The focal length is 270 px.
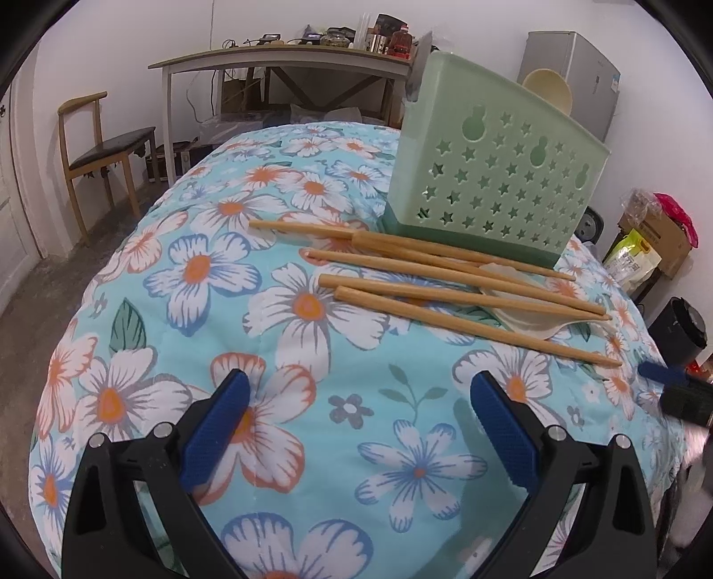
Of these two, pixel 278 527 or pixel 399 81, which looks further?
pixel 399 81

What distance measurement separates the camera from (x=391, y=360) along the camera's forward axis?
0.392 ft

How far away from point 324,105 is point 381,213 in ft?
5.881

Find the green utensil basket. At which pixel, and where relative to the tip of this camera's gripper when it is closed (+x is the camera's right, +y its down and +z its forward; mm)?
[494, 178], offset (94, -118, 27)

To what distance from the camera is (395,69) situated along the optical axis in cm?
65.9

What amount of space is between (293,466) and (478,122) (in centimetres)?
19.8

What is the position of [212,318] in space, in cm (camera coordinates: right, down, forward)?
(-6.7, 0.8, 11.5)

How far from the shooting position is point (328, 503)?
74 millimetres

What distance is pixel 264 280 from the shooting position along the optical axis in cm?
13.7

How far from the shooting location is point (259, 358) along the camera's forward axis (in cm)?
10.8

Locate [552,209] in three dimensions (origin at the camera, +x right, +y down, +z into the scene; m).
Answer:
(0.163, -0.076, 0.176)

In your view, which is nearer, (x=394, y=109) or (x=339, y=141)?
(x=339, y=141)

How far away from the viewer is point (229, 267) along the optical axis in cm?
13.8

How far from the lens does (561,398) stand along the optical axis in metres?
0.118

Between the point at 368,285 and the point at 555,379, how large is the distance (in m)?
0.126

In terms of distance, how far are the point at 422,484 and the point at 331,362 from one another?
0.063 m

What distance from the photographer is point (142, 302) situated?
11.0 cm

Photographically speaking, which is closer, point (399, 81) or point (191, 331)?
point (191, 331)
